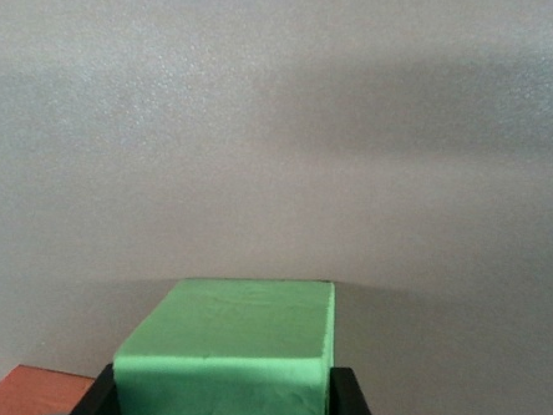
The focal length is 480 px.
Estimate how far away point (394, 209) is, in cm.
17.4
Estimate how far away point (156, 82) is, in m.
0.174
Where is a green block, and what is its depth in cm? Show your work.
Pixel: (221, 376)
Edges: (120, 396), (326, 396)
Span in pixels = 326 - 120 = 206 px
True span ≈ 5.8 cm
Distance = focal length × true span / span in pixels = 480 × 5.8 / 206 = 13.5 cm
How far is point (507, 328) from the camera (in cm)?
18.0
